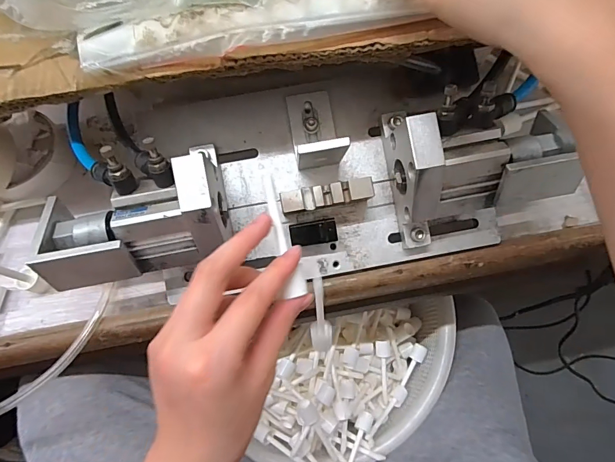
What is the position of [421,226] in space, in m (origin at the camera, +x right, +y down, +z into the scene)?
(0.091, -0.004, 0.306)

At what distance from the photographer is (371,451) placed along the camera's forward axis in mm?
436

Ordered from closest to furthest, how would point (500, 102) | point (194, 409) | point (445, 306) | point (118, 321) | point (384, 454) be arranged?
1. point (194, 409)
2. point (500, 102)
3. point (118, 321)
4. point (384, 454)
5. point (445, 306)

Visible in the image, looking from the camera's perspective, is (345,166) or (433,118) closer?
(433,118)

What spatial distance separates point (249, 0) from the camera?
22.8 centimetres

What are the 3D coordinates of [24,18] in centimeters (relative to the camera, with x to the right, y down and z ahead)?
(-17.5, -13.1, 23.7)

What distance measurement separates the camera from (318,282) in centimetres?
30.8

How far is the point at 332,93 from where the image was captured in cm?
32.3

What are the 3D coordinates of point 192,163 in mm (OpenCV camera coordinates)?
(-74, -43, 248)

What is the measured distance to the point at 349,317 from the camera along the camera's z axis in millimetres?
499

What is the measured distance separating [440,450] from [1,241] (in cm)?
48.2

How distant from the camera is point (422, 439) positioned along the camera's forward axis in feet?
1.409

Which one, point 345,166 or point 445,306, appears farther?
point 445,306

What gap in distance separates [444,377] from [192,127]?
1.311ft

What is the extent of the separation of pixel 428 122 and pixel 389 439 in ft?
1.212

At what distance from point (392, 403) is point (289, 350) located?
14.7 cm

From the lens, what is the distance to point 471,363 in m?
0.477

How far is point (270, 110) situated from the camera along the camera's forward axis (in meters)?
0.320

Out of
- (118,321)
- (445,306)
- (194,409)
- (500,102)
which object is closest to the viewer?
(194,409)

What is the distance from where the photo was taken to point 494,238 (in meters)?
0.324

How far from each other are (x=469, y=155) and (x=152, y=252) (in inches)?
8.99

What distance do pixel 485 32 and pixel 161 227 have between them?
0.715 ft

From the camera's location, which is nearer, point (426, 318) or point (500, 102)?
point (500, 102)
